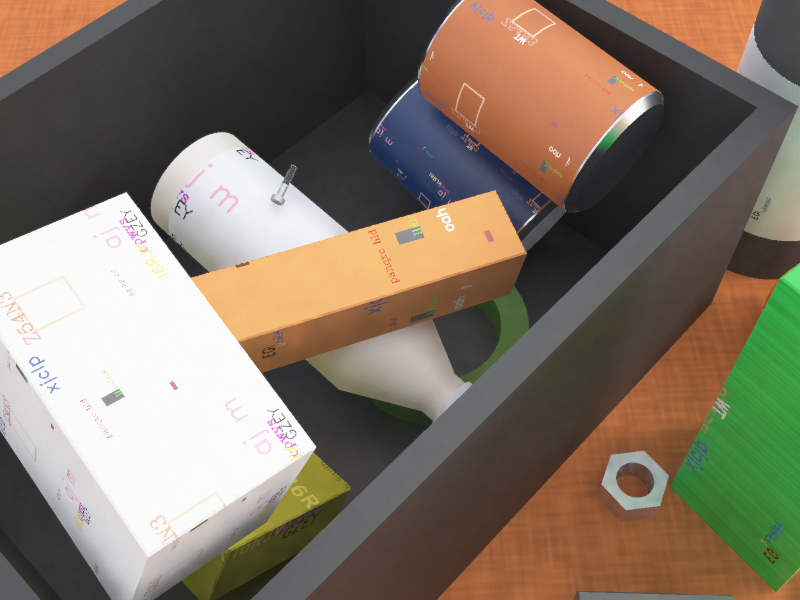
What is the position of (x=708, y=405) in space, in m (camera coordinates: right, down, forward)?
(0.179, 0.061, 0.568)

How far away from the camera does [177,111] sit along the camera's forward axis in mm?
576

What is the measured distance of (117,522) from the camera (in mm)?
313

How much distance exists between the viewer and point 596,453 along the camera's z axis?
1.814ft

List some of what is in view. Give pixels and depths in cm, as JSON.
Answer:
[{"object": "bolt", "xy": [283, 187], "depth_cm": 52.0}, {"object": "box", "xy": [367, 281], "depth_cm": 45.4}]

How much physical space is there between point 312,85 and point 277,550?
1.056 ft

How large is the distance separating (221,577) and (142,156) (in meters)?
0.257

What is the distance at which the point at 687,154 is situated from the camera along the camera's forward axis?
1.706 feet

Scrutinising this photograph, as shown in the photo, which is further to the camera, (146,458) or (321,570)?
(321,570)

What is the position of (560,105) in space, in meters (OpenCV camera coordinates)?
(0.076, -0.093, 0.466)

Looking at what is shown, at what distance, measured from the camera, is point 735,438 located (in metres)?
0.459

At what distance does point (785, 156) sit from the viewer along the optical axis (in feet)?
1.743

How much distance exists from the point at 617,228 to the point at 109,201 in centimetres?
34.2

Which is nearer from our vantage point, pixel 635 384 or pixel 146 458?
pixel 146 458

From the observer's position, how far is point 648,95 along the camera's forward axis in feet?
1.534

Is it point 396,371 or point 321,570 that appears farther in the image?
point 396,371

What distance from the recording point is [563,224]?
641 millimetres

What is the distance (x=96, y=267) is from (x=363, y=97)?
15.56 inches
